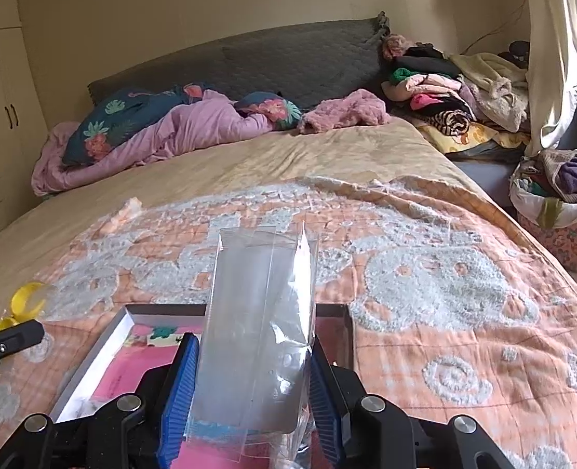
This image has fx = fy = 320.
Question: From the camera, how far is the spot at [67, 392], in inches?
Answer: The depth is 10.3in.

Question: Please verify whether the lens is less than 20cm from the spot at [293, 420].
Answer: Yes.

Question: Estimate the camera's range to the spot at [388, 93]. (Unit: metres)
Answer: Looks like 1.654m.

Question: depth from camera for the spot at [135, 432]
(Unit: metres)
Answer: Around 0.062m.

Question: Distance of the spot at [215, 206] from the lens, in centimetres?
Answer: It's roughly 74.8cm from the lens.

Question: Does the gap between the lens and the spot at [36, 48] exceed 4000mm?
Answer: No.

